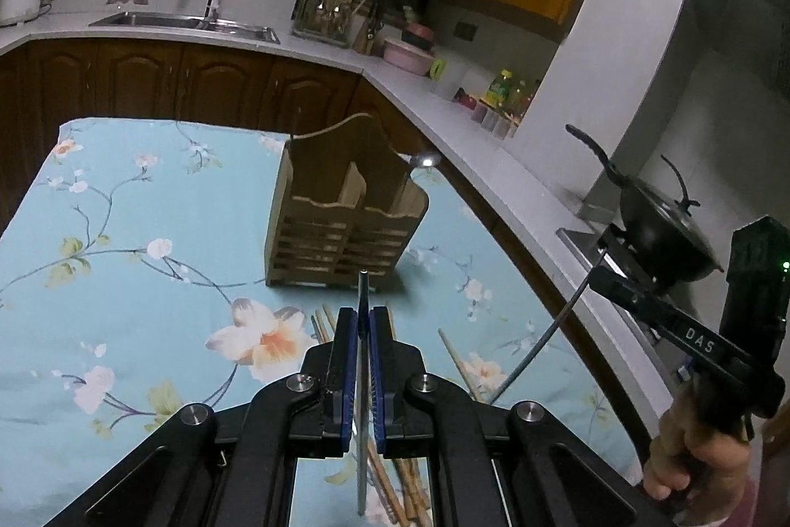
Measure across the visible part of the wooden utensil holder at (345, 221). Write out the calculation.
Real span ≈ 18.8 cm
Opposite edges: (345, 286), (348, 116)
Span in pixels = sqrt((348 - 345)^2 + (286 - 116)^2) = 170 px
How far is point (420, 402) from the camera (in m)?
0.071
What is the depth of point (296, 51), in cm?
117.1
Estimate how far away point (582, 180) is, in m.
0.773
